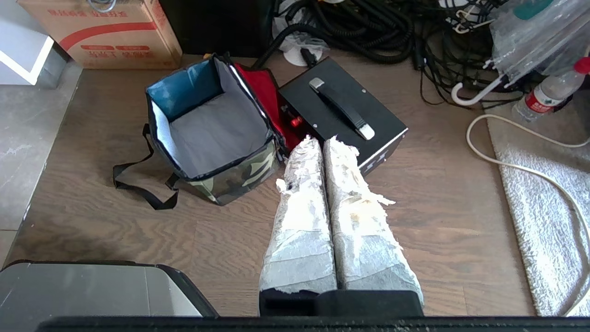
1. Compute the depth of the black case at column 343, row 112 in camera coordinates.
~65.1 centimeters
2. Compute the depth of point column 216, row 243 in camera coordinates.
~70.3 centimeters
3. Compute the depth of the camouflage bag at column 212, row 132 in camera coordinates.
~81.2 centimeters
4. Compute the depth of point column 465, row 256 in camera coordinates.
~68.0 centimeters
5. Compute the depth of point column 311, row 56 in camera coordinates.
~88.8 centimeters
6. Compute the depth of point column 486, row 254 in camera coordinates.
~68.0 centimeters
